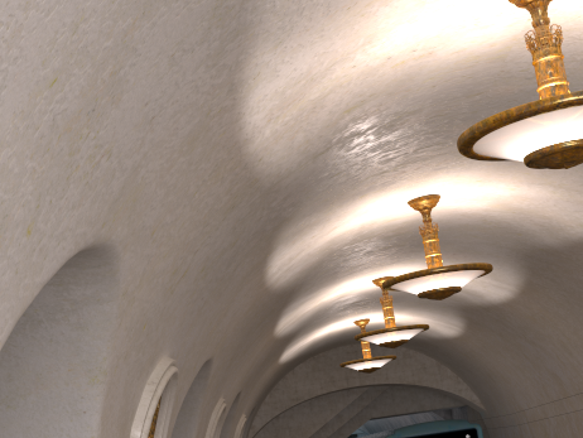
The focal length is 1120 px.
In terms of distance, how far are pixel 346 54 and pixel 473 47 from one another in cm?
113

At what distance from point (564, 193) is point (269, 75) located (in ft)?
18.3

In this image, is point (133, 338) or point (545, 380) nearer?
point (133, 338)

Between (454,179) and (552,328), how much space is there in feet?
20.5

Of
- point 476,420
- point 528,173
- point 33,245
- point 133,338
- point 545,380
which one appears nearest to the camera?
point 33,245

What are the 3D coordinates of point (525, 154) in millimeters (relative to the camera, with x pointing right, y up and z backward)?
(1138, 308, -5648)

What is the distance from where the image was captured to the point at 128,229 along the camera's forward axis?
496 cm

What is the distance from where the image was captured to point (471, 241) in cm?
1286

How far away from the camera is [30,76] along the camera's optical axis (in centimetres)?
306

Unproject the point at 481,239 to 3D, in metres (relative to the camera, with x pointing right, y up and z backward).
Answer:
(2.09, -0.23, -12.65)

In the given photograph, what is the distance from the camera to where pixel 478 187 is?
34.0ft

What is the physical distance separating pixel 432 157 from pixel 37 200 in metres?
5.81

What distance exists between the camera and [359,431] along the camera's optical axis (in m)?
62.9

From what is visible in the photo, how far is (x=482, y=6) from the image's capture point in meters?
6.02

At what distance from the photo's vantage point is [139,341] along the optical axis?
21.1ft

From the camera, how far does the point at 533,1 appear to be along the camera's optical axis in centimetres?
581

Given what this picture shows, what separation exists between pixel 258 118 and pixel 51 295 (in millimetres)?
1381

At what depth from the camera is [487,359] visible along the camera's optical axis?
2057cm

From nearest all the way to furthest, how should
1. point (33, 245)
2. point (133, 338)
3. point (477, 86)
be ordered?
1. point (33, 245)
2. point (133, 338)
3. point (477, 86)

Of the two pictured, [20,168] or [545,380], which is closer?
[20,168]

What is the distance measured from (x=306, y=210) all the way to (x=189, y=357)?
153 centimetres

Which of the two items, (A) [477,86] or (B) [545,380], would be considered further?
(B) [545,380]

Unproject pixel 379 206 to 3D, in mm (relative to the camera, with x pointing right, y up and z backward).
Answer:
(793, 109, -10383)
